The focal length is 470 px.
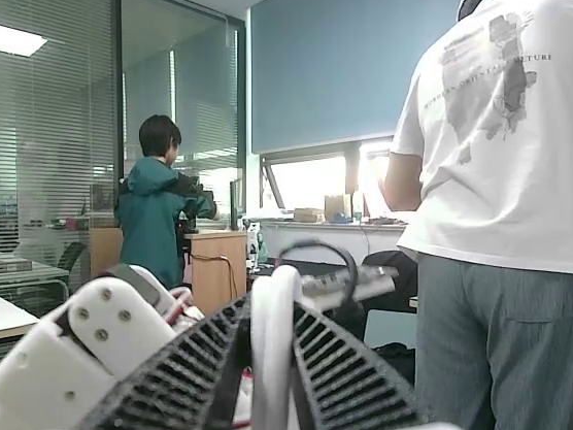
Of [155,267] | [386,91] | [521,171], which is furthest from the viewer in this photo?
[386,91]

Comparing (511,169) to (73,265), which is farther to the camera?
(73,265)

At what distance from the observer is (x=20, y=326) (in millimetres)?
1203

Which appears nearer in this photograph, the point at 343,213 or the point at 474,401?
the point at 474,401

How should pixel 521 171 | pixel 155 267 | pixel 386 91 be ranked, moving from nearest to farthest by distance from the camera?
pixel 521 171, pixel 155 267, pixel 386 91

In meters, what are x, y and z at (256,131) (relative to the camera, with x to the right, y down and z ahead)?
(-0.213, -0.586, 3.289)

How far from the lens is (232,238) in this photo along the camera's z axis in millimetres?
2108

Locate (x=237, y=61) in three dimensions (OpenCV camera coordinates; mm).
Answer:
(-352, -1108, 3398)

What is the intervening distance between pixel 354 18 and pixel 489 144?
7.438ft

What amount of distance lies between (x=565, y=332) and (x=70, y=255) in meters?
2.42

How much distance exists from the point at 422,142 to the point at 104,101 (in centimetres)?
225.6

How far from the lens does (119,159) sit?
9.020 feet

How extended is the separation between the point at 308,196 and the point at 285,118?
0.59 metres

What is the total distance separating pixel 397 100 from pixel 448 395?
6.405ft

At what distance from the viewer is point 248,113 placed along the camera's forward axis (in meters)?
3.36

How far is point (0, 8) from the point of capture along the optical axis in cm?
243.9

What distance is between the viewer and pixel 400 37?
8.447ft

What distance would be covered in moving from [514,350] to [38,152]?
8.076 feet

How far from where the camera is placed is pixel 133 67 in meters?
2.90

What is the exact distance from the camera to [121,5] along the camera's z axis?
288.6cm

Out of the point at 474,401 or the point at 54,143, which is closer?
the point at 474,401

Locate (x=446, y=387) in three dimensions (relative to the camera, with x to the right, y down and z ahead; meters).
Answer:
(0.305, 0.328, 0.881)

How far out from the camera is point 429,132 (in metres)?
0.91
